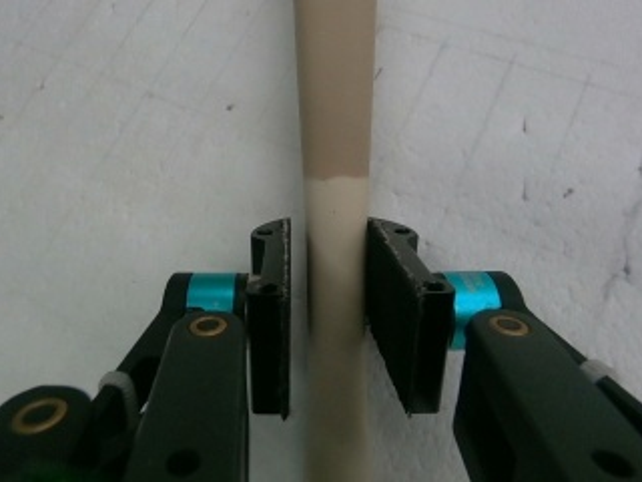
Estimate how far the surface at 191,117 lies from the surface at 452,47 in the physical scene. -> 80 millimetres
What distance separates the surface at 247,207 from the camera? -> 120 millimetres
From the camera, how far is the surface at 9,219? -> 126 millimetres
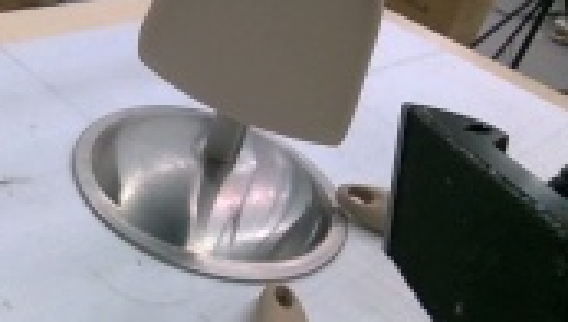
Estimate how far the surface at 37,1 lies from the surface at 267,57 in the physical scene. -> 1848 millimetres
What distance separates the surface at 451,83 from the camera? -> 632 millimetres
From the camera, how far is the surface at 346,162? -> 458 millimetres
